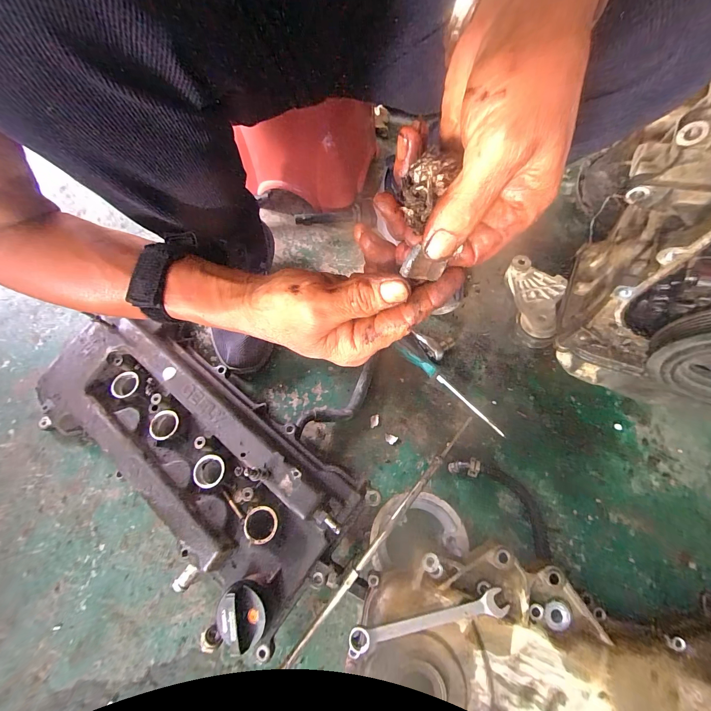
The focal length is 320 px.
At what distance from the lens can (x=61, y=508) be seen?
42.5 centimetres

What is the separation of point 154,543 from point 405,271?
1.546ft

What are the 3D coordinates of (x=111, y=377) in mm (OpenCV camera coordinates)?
(-324, 29, 426)

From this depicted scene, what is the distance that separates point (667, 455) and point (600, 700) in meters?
0.319

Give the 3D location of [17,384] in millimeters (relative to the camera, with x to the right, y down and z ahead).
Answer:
(-511, 44, 485)

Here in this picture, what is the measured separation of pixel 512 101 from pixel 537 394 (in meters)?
0.457

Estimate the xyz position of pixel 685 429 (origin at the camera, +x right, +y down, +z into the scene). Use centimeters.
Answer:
(48.2, 10.8, 46.9)

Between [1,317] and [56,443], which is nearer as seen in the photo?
[56,443]

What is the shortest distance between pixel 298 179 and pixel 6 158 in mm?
423

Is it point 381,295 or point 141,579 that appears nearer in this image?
point 381,295

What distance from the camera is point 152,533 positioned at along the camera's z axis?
0.418 meters

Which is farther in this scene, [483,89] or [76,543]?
[76,543]

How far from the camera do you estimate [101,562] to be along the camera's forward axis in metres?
0.404

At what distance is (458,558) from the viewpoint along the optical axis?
1.166ft

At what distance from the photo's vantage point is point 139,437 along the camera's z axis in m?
0.397

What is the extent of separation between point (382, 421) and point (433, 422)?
0.075m

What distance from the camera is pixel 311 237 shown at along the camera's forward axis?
60.7 cm

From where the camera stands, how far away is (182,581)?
0.337 m

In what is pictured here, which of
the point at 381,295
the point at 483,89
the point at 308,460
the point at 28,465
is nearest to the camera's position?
the point at 483,89

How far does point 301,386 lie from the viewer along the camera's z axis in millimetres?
496

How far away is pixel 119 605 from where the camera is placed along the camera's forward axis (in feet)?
1.278

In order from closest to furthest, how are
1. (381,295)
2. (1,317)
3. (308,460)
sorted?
(381,295) < (308,460) < (1,317)

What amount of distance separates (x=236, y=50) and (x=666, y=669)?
68.9cm
